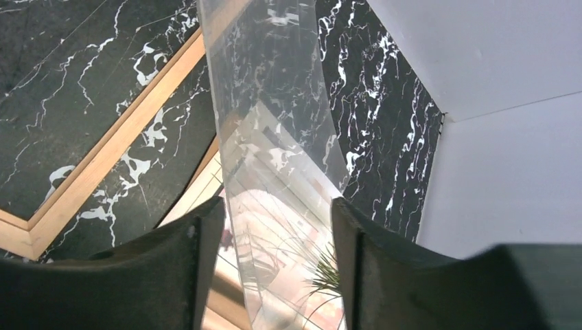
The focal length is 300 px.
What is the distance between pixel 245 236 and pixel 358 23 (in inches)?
16.11

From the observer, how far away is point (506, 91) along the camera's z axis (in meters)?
0.618

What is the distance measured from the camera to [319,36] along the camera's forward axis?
0.443 m

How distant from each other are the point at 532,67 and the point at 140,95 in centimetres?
67.4

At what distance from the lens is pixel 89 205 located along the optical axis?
0.242 meters

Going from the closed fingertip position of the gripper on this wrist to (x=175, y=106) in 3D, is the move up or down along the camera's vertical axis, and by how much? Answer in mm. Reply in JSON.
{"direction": "up", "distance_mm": 79}

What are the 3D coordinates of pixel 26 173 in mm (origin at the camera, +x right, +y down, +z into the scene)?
(-197, 4, 219)

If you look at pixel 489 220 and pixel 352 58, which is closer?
pixel 352 58

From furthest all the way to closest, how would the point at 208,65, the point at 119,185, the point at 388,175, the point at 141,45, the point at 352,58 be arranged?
the point at 388,175, the point at 352,58, the point at 208,65, the point at 141,45, the point at 119,185

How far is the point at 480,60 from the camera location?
1.911ft

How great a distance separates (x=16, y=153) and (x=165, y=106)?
118mm

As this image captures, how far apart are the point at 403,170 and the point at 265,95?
331 millimetres

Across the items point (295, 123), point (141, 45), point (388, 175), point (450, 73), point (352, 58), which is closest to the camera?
point (141, 45)

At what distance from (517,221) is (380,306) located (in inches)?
23.27

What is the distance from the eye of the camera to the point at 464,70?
61.3 cm

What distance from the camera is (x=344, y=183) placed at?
0.451 m

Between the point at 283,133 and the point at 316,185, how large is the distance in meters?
0.086

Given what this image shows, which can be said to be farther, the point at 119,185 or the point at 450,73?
the point at 450,73

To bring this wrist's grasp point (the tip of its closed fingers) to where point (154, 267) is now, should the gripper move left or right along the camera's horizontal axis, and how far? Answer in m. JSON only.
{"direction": "left", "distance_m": 0.025}

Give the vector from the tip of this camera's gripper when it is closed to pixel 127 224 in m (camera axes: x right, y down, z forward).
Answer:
(-0.136, 0.032, 0.110)

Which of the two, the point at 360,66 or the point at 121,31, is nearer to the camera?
the point at 121,31

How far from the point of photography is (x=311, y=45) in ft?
1.404

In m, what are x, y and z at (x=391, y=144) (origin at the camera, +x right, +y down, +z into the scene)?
(0.184, -0.043, 0.546)

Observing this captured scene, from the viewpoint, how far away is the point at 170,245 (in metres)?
0.085

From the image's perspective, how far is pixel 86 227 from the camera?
0.786 feet

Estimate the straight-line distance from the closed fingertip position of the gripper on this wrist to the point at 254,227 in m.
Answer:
0.197

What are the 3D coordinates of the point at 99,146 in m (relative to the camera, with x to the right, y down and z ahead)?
(-0.159, -0.018, 0.244)
